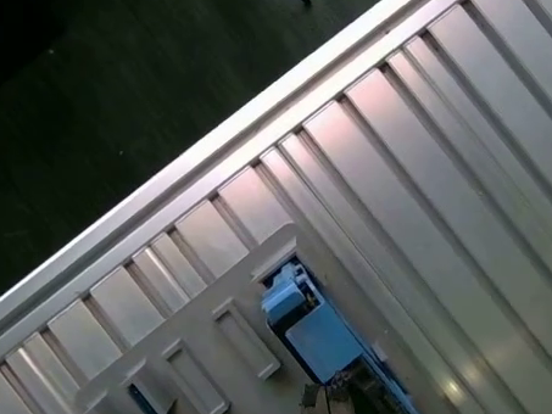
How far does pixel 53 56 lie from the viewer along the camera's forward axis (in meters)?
1.204

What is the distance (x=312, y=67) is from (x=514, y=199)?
180 millimetres

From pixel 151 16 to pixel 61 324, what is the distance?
102.5 centimetres

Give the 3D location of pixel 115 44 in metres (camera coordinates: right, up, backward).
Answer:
(-0.397, 0.402, -1.202)

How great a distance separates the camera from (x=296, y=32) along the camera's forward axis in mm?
1187

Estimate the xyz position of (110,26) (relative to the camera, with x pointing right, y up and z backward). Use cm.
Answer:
(-41.0, 44.9, -120.5)

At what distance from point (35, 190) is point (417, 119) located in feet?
3.563

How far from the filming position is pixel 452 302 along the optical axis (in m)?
0.352

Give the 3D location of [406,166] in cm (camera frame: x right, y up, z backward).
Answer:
(9.7, 3.0, -35.5)

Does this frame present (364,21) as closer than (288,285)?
No

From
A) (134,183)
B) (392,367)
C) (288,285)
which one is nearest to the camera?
(288,285)

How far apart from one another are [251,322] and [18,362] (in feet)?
0.572

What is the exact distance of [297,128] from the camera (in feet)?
1.183

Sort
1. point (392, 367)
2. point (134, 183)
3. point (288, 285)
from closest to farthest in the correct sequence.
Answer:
point (288, 285), point (392, 367), point (134, 183)

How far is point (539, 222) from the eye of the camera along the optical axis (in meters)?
0.350

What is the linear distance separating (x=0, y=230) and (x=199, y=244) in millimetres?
1040

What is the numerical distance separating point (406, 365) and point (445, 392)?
3.6 cm

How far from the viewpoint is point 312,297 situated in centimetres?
20.6

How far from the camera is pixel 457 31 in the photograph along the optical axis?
1.167 ft

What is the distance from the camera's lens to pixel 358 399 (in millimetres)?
201

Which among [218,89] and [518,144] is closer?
[518,144]

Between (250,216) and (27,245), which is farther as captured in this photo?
(27,245)

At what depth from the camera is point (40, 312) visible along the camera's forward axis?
0.359 m
